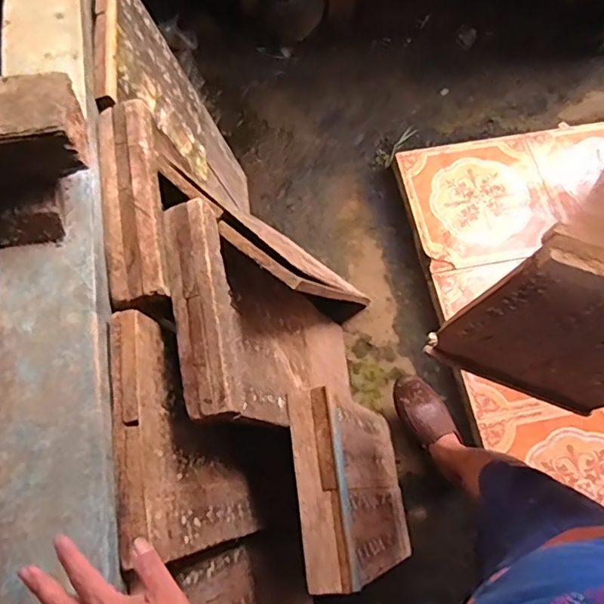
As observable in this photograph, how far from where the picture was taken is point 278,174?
142.1 centimetres

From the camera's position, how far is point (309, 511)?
865 mm

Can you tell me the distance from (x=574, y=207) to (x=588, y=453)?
0.685 meters

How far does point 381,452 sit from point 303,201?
0.674m

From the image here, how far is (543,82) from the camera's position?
1800 millimetres

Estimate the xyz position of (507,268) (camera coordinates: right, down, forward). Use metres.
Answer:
(0.561, -0.092, 1.477)

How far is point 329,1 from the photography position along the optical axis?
1.717m

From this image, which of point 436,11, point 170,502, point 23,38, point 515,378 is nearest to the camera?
point 170,502

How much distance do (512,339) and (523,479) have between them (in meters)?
0.213

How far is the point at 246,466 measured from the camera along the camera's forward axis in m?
1.189

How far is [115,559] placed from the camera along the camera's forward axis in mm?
571

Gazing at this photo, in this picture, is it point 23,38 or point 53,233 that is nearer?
point 53,233

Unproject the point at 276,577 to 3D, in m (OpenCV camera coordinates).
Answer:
(-0.049, 0.537, 1.058)

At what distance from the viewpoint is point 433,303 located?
1466 mm

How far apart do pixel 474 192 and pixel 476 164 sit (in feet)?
0.281

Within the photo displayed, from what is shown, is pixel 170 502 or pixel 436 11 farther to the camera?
pixel 436 11

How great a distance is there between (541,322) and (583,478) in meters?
0.702

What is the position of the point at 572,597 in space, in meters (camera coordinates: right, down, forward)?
(0.174, 0.190, 0.349)

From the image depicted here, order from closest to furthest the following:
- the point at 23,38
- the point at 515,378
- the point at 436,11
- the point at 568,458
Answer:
the point at 23,38, the point at 515,378, the point at 568,458, the point at 436,11

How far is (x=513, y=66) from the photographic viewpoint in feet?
5.886

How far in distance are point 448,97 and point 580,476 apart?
3.999ft

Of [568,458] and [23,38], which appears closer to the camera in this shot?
[23,38]

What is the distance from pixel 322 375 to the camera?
1.198 m
